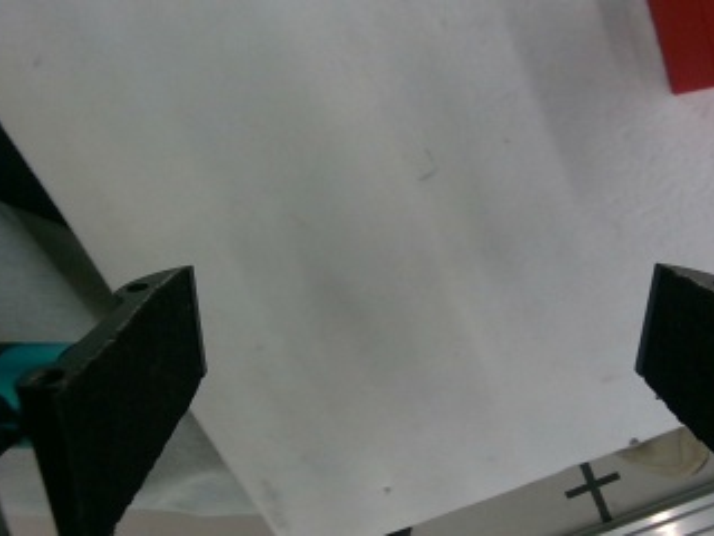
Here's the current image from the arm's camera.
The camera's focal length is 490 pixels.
(1) Estimate how far from the lens the point at (489, 376) is. Roughly is fine. Reply in plain English.
Solution: The depth is 14 cm.
(2) Estimate how far from the lens the point at (277, 188) is. Roughly is fine. Reply in plain English.
Solution: The depth is 13 cm.
(3) Estimate how far from the lens the point at (425, 43) is. Roughly is fine. Reply in plain English.
Solution: The depth is 12 cm.
(4) Estimate how far from the lens the point at (18, 237) is. Roughly is fine. Reply in plain English.
Solution: The depth is 17 cm.
